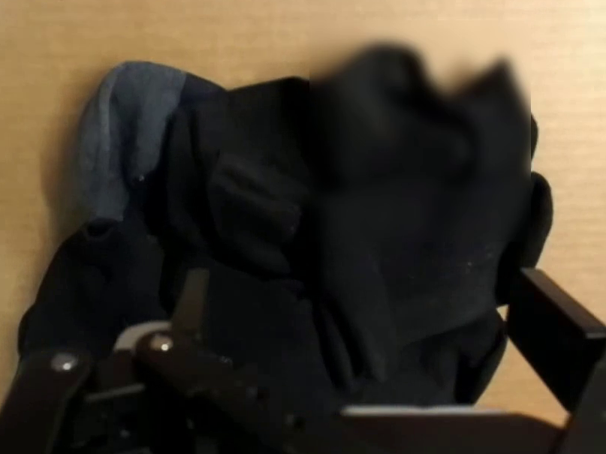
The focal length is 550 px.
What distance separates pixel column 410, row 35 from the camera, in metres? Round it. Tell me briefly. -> Pixel column 410, row 35 is at a depth of 0.25 metres.
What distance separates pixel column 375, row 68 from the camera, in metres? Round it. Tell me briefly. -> Pixel column 375, row 68 is at a depth of 0.23 metres.
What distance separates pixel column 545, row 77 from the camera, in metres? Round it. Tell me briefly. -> Pixel column 545, row 77 is at a depth of 0.26 metres.
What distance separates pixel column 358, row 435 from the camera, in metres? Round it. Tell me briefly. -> Pixel column 358, row 435 is at a depth of 0.08 metres.
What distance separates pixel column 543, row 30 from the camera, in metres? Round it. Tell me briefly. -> Pixel column 543, row 30 is at a depth of 0.25 metres.
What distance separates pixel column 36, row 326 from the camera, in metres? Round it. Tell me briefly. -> Pixel column 36, row 326 is at a depth of 0.25 metres.
